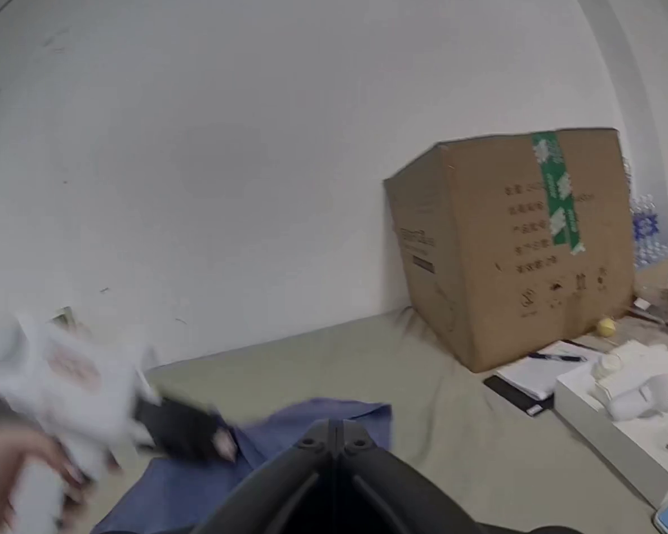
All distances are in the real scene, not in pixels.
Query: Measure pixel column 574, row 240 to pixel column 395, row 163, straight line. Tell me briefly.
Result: roughly 0.721 metres
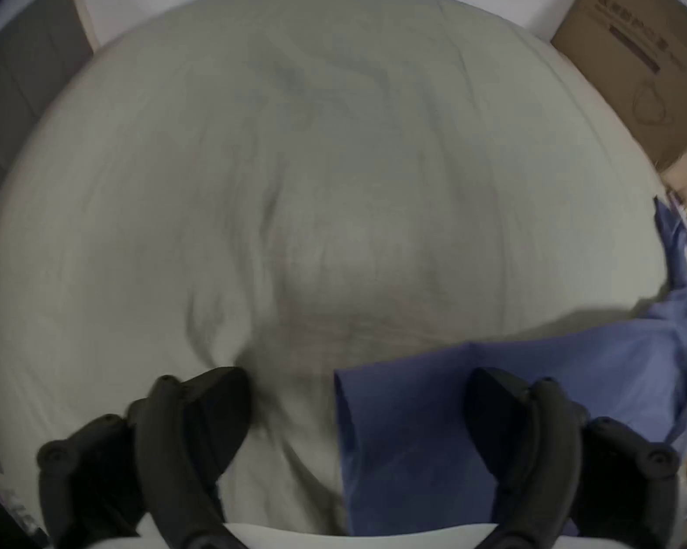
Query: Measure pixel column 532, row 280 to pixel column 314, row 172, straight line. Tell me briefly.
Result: roughly 0.114 metres
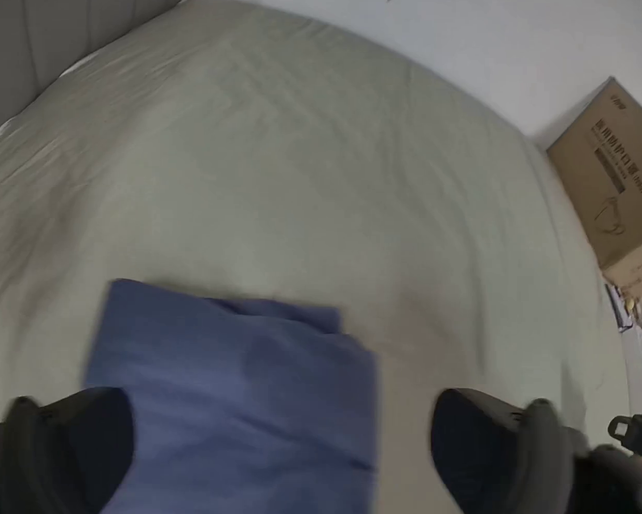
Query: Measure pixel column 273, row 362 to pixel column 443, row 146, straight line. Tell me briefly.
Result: roughly 0.514 metres
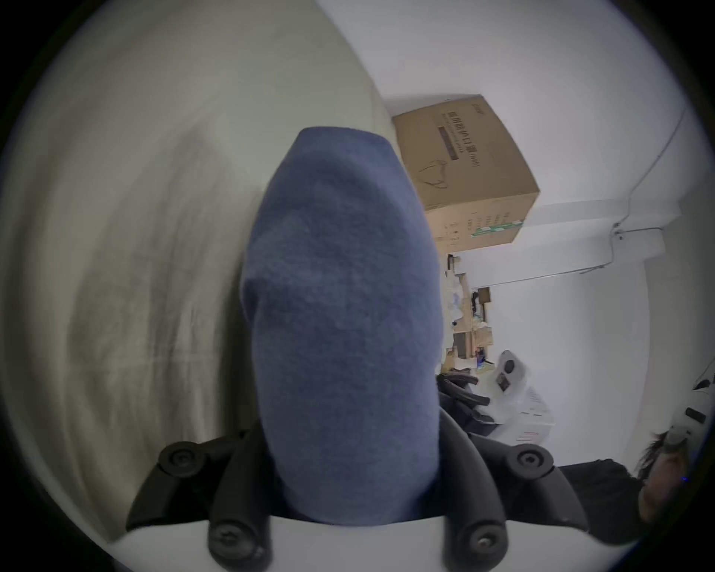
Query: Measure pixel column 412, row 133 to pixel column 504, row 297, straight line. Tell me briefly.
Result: roughly 2.899 metres
